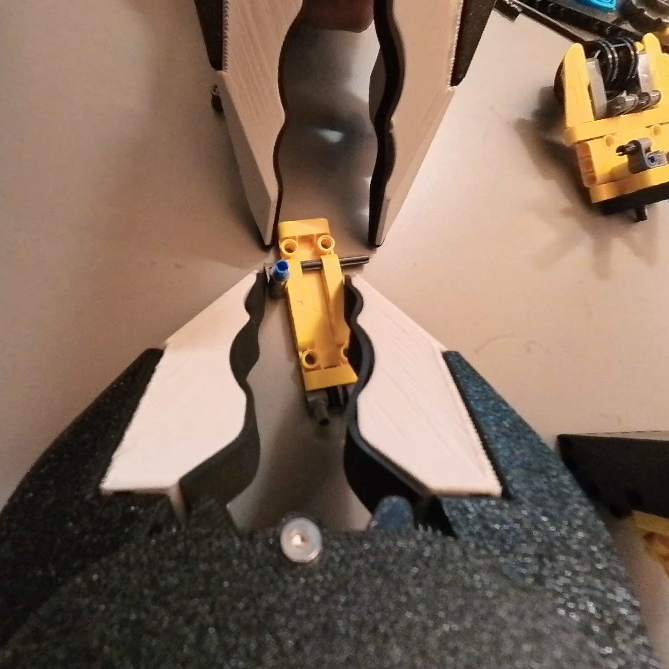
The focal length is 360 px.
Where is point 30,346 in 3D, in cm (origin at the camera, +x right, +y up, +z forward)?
(-11.6, -0.4, 12.8)

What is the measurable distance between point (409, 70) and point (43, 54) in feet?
0.550

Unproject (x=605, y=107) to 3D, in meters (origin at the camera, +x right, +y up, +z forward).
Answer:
(0.136, 0.117, 0.186)

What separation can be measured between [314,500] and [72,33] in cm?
23.8

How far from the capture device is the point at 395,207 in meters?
0.151

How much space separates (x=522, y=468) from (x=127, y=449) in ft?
0.243

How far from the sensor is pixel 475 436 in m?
0.076

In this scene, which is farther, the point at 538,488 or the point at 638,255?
the point at 638,255

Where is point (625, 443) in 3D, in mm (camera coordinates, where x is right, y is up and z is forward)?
(104, -38, 141)

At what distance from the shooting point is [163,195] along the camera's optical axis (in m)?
0.149

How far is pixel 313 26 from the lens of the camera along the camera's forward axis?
0.156 m

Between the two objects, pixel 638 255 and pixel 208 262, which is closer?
pixel 208 262

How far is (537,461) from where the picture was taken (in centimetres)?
7.2

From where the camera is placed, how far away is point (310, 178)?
0.167 meters

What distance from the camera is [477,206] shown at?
0.184 metres

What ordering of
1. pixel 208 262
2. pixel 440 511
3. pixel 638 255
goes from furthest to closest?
pixel 638 255, pixel 208 262, pixel 440 511

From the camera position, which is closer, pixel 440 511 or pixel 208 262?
pixel 440 511

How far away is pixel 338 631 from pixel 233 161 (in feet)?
0.559

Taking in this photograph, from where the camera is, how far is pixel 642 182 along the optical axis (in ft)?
0.588

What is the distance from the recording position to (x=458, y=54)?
0.394ft

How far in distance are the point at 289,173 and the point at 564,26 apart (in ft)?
0.666

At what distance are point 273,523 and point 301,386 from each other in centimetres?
5.1

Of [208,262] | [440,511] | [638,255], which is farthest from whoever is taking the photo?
[638,255]
